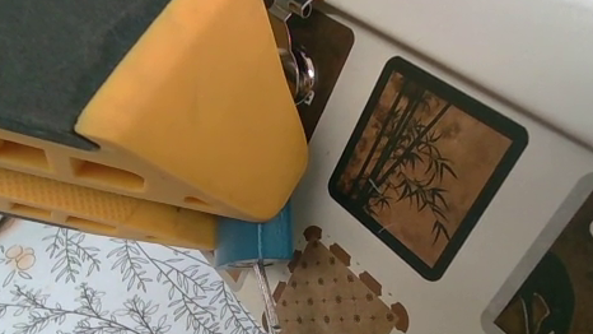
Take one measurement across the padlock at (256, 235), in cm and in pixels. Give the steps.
Physical span ≈ 1.5 cm
Edges: (218, 240), (292, 231)
Apparent span = √((292 − 218)² + (240 − 231)²) = 75 px
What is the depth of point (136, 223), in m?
0.096
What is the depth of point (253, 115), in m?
0.074
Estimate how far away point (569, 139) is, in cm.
6.4
